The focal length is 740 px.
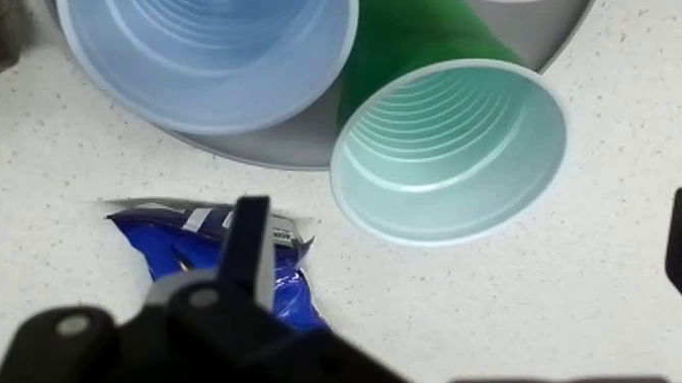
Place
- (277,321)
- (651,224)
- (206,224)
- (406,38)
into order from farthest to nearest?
(651,224) → (206,224) → (406,38) → (277,321)

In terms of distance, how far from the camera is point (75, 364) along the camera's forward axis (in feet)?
0.330

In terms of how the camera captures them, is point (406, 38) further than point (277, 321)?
Yes

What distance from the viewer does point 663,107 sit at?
0.419m

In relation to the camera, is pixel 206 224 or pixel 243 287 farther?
pixel 206 224

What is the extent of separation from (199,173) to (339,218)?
0.090 meters

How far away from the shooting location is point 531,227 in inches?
18.65

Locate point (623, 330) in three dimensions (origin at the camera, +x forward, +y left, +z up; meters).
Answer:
(0.550, -0.205, -0.101)

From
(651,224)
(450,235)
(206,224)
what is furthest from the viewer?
(651,224)

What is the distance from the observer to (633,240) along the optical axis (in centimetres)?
48.9

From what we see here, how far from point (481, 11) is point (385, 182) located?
114 millimetres

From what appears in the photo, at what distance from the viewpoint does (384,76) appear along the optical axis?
258 mm

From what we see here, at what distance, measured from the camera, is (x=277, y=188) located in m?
0.438

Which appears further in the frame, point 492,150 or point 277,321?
point 492,150

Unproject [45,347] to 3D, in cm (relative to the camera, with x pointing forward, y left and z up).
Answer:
(10.4, 4.1, -2.2)

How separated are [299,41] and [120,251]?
0.247 m

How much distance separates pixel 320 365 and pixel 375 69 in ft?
0.611

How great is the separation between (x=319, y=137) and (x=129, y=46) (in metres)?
0.161

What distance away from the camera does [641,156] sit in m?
0.442

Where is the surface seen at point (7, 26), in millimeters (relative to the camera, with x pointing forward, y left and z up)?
(335, 153, 76)

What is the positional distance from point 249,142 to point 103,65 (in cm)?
15.9

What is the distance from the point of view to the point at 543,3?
365 mm

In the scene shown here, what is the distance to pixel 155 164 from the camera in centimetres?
42.0
